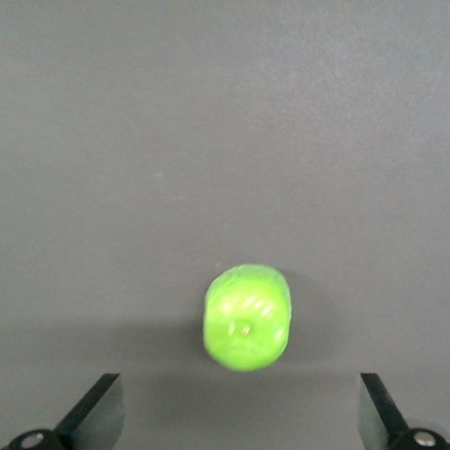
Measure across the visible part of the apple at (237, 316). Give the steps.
Actual size ≈ 5.8 cm
Edge pixels: (203, 314), (290, 321)
Size in pixels = √((290 - 203)² + (321 - 314)²) = 87 px
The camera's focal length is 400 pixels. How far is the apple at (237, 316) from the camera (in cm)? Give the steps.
Depth = focal length × actual size / size in pixels = 400 × 5.8 / 87 = 26.7 cm
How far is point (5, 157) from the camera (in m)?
0.31
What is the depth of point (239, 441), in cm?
33.9
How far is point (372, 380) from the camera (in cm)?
13.6
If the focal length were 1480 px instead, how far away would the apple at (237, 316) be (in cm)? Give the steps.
Depth = focal length × actual size / size in pixels = 1480 × 5.8 / 87 = 98.7 cm
